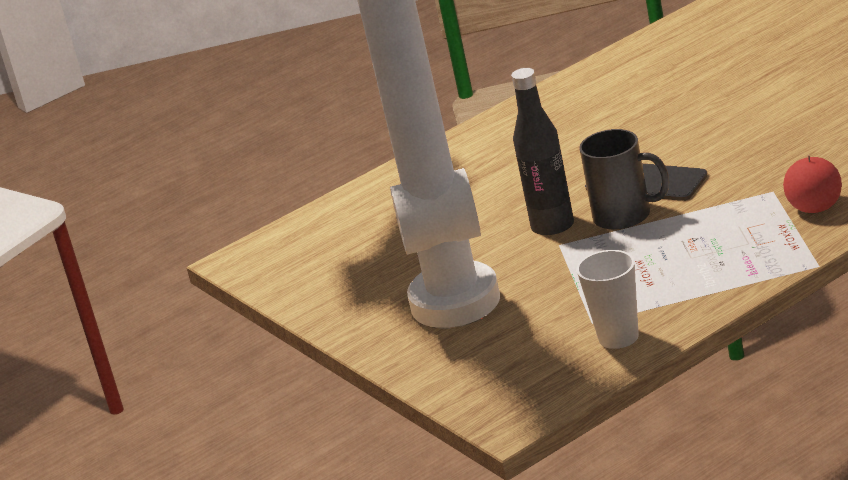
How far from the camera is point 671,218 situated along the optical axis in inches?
123.63

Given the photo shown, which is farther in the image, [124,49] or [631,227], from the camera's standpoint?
[124,49]

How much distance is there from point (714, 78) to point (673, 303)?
0.61m

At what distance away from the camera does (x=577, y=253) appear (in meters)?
3.11

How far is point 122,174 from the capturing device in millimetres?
5491

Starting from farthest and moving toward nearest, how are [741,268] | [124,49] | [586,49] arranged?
[124,49], [586,49], [741,268]

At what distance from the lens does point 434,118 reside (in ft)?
9.58

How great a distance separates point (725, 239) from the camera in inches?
120.74

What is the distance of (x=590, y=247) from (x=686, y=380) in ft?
4.09

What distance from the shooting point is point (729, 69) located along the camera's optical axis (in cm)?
348.0

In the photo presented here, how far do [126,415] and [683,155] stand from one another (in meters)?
1.67

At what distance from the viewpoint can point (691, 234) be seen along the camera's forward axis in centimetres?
309.4

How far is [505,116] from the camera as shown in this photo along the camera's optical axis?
11.455 ft

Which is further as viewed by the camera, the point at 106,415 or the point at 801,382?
the point at 106,415

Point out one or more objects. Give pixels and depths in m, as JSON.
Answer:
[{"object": "cup", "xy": [611, 296], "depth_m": 2.848}]

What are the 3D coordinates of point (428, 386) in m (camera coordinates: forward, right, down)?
(2.906, 0.006, 0.181)

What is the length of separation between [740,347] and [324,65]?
1.80 m

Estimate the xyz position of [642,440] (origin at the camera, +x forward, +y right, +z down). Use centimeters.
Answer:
(417.6, 38.9, 35.7)
